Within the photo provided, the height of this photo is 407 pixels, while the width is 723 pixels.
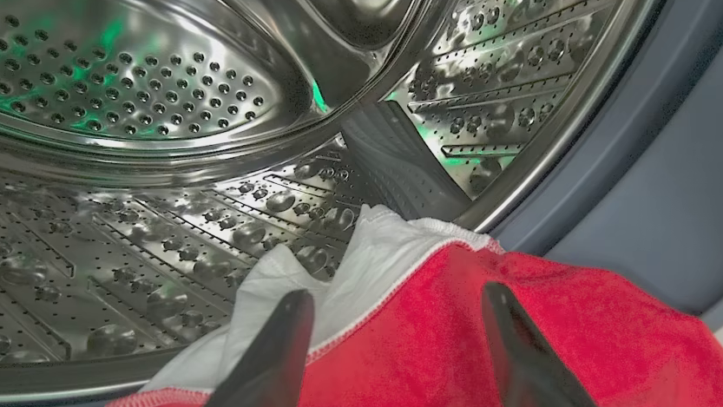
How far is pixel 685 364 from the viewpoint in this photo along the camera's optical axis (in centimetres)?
10.6

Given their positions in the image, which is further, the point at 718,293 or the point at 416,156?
the point at 416,156

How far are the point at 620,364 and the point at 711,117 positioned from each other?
0.250 feet

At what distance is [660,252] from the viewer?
12.2 centimetres

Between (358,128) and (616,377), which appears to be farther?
(358,128)

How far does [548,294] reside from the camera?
0.436 ft

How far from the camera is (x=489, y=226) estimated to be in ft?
0.607

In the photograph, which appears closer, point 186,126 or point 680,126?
point 680,126

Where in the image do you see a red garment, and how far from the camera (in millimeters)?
(631, 364), 111 millimeters

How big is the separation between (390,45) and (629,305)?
1.186ft

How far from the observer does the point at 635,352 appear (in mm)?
112

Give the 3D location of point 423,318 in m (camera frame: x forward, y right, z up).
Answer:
(0.152, 0.023, -0.042)

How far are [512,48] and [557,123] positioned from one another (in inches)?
7.50

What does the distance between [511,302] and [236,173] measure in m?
0.385

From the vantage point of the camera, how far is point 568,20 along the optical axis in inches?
11.39

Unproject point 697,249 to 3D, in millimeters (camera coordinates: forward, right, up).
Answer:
(112, 98, -13)

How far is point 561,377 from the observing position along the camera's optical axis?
7.0cm

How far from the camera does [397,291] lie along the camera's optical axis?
0.516ft
